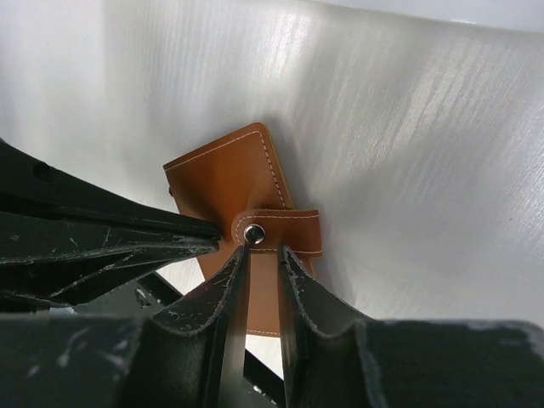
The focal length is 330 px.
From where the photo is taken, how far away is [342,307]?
82 mm

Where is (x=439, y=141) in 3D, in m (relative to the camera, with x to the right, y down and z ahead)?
(0.059, -0.023, 0.116)

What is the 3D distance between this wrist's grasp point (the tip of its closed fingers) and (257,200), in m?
0.03

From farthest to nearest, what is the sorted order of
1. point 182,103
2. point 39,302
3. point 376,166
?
point 182,103 → point 39,302 → point 376,166

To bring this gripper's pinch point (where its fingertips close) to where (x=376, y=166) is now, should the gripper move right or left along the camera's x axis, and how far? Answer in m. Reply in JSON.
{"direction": "right", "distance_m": 0.045}

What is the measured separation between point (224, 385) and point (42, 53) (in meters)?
0.30

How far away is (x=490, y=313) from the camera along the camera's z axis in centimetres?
12.2

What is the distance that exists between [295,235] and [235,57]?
87 mm

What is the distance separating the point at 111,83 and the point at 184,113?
2.79 inches

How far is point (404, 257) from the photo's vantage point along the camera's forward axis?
0.444 feet

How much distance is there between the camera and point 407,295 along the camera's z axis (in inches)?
5.48

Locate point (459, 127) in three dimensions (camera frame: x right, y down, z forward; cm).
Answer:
(6.3, -2.7, 11.1)

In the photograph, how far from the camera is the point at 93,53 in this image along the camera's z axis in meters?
0.22

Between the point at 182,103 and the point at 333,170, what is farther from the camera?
the point at 182,103

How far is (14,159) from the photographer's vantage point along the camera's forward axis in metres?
0.12

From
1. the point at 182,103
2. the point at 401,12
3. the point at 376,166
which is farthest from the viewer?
the point at 182,103

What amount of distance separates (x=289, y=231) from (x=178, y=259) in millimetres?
61

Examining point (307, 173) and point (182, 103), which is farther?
point (182, 103)

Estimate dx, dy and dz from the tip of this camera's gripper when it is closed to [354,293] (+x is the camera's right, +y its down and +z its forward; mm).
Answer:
(42, 20, 5)

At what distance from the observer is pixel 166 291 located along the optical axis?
252mm

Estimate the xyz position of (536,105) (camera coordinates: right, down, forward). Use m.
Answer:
(0.079, -0.030, 0.098)

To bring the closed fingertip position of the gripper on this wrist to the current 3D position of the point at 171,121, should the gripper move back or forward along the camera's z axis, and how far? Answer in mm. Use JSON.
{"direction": "forward", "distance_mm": 45}

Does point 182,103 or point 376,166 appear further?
point 182,103

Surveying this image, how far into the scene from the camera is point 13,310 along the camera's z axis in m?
0.15

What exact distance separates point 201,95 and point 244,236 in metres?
0.08

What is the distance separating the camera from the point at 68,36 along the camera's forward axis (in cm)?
23.0

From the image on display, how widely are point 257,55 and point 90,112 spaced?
15.7cm
